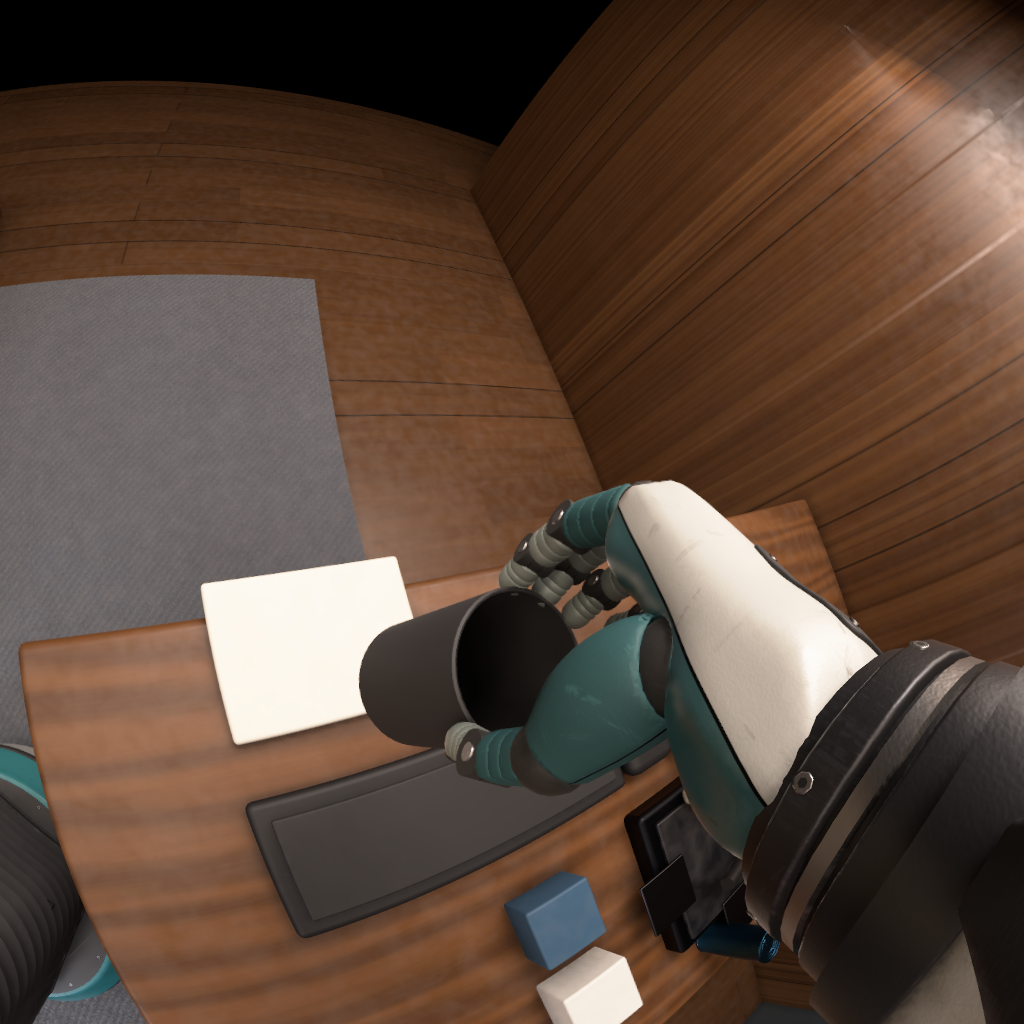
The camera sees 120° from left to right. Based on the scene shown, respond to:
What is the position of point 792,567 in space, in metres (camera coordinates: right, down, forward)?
(0.695, 0.138, 1.076)

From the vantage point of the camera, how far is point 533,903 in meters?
0.415

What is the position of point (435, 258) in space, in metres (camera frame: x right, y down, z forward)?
(-0.353, -1.169, 2.040)

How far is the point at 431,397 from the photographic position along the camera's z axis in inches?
66.41

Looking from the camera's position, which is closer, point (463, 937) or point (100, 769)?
point (100, 769)

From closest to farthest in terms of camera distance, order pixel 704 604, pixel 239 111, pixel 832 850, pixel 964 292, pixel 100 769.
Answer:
pixel 832 850 < pixel 704 604 < pixel 100 769 < pixel 964 292 < pixel 239 111

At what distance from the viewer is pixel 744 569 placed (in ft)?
0.300

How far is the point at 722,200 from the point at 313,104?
259.8cm

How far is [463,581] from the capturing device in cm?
58.5

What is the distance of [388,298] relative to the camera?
177.7cm

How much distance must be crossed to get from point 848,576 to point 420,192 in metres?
2.633

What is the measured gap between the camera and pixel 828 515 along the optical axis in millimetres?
1238

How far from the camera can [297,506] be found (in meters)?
1.252

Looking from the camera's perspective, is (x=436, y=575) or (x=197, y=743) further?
(x=436, y=575)

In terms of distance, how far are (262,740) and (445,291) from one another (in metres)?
1.971

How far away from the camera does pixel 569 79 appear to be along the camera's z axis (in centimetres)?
175.3

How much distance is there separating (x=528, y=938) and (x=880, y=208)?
1.775m

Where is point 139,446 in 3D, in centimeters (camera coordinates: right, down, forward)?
(-100.3, -17.6, 104.9)

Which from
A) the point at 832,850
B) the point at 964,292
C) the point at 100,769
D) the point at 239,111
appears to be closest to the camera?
the point at 832,850

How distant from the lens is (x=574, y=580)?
0.213m

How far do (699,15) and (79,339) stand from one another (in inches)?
100.49

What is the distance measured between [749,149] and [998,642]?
1696mm

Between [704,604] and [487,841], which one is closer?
[704,604]
